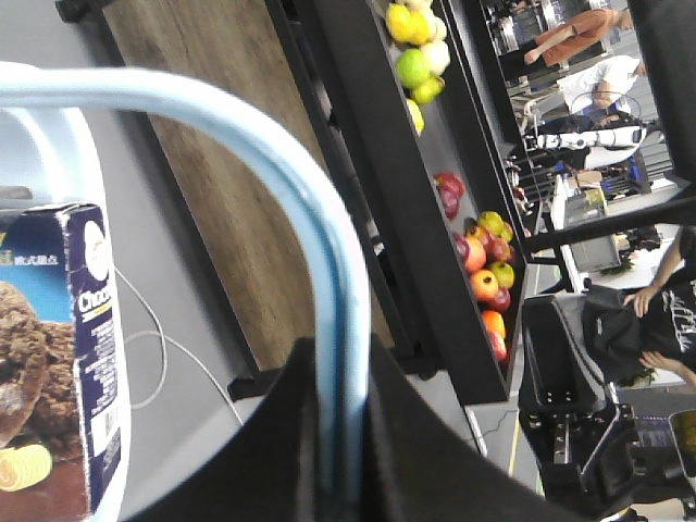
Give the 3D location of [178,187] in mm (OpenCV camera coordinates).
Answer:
(-423, -137, 1457)

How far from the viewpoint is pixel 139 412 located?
118.1 centimetres

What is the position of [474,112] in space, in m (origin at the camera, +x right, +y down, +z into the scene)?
(0.389, -0.350, 1.501)

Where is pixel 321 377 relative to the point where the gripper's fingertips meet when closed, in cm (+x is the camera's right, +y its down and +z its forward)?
(-0.3, -0.5, -2.4)

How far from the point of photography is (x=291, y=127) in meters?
1.103

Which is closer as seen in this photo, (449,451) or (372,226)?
(449,451)

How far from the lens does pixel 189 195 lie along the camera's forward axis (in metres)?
1.340

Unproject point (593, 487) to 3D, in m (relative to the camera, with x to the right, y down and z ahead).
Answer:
(0.166, 0.161, 0.349)

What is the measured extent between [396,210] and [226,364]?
693 millimetres

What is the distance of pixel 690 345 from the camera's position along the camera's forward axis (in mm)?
1959

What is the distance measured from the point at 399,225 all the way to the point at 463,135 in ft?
1.930

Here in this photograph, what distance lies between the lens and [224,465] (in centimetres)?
6.9

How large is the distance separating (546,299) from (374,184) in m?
0.700

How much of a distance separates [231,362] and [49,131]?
1323 millimetres

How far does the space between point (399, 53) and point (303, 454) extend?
49.24 inches

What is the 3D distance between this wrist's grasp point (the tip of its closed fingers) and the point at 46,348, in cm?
13.4

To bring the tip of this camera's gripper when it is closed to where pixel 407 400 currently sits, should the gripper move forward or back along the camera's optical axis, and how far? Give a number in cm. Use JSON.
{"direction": "back", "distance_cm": 3.3}

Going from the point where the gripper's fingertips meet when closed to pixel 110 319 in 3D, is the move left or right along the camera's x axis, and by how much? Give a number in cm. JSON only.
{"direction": "left", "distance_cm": 9.2}

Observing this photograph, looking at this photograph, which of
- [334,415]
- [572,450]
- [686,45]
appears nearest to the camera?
[334,415]

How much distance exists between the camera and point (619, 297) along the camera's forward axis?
2.178 metres

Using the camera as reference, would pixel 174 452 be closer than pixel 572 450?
No

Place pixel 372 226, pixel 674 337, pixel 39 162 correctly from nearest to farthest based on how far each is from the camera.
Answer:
pixel 39 162, pixel 372 226, pixel 674 337

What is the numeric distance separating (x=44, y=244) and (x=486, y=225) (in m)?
1.365

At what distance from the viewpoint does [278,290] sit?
1.319 metres

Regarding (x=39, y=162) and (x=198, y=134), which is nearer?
(x=39, y=162)

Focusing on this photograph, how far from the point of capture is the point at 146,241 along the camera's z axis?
132.2cm

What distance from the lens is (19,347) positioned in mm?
204
